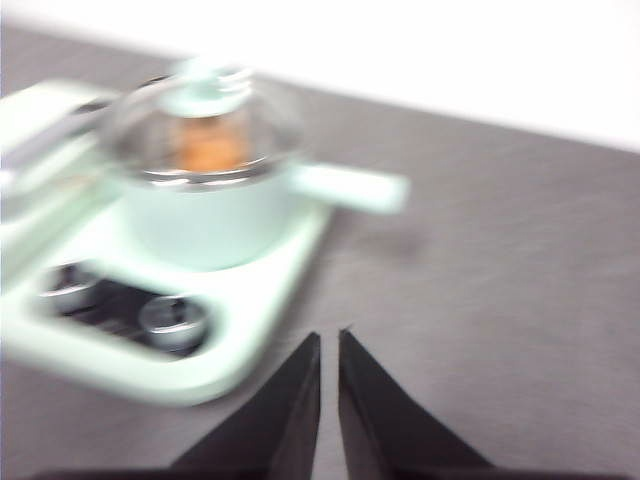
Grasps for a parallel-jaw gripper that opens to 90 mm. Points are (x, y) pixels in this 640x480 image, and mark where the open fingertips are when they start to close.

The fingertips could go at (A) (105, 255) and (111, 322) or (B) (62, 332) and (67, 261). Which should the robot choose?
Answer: B

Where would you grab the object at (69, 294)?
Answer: [[25, 296], [116, 289]]

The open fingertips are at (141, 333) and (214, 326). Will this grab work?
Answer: Yes

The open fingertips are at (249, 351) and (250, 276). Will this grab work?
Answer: No

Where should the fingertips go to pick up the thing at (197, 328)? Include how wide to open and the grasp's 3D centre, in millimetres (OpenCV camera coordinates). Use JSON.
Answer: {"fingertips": [[134, 336], [221, 314]], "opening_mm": 57, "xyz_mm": [-102, 60, 311]}

